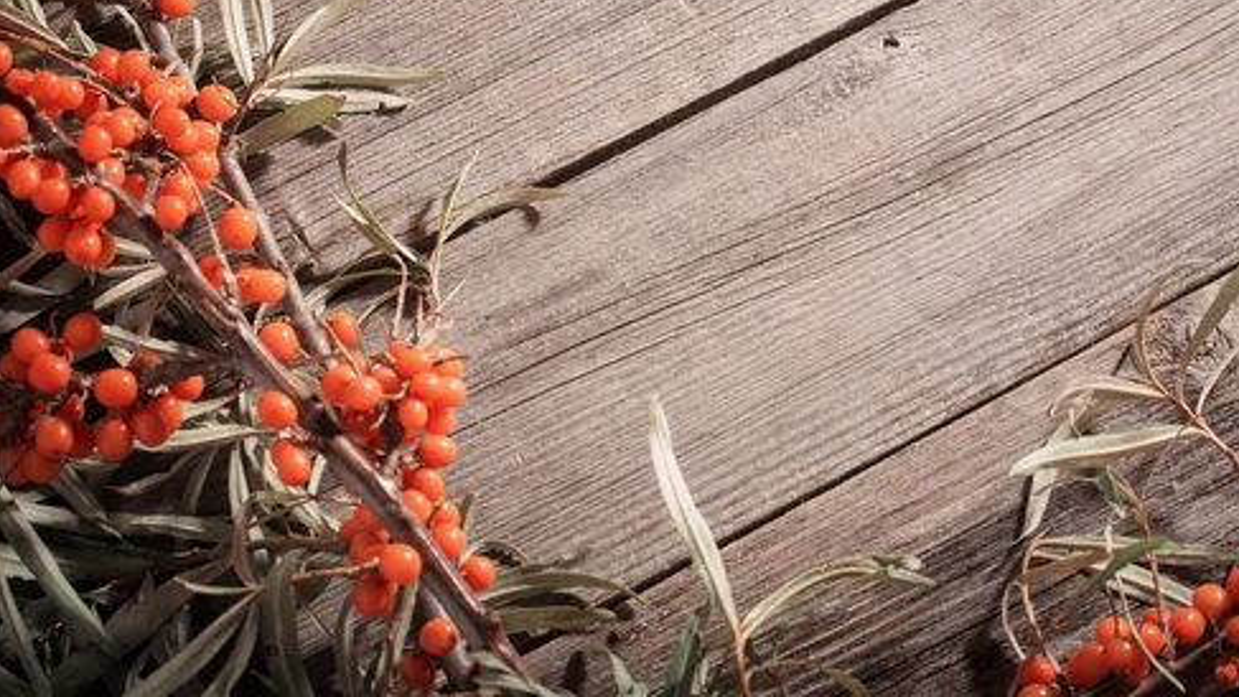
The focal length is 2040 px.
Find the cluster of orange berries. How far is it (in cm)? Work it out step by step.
Pixel: (385, 426)
Edges: (342, 314), (431, 683)
Size in pixels = √((431 - 342)² + (683 - 314)²) = 380 px
Actual size ≈ 7.1 cm
Depth = focal length · actual size / size in pixels = 2040 · 7.1 / 380 = 38.1 cm
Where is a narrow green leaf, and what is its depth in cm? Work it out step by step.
Pixel: (690, 517)
Edges: (652, 400), (736, 632)
Size in pixels = √((736 - 652)² + (632 - 400)²) = 247 px
Actual size ≈ 4.7 cm
Depth = focal length · actual size / size in pixels = 2040 · 4.7 / 247 = 38.8 cm
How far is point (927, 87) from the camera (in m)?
0.466
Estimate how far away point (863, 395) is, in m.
0.450
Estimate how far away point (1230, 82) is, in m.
0.464
